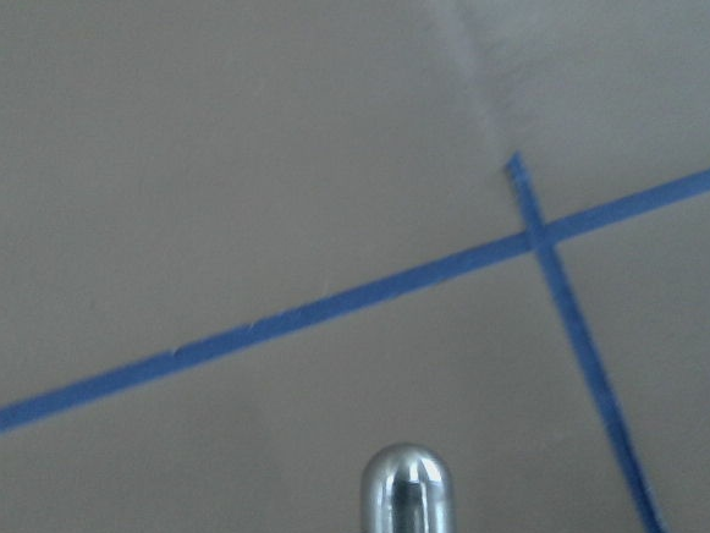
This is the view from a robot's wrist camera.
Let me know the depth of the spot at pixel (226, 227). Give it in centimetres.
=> 26.5 cm
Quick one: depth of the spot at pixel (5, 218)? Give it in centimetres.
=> 26.8 cm
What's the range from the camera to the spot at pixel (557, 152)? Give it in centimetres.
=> 27.1 cm
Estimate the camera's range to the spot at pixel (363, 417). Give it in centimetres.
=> 24.2 cm
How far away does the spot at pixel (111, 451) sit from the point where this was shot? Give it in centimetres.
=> 24.1 cm
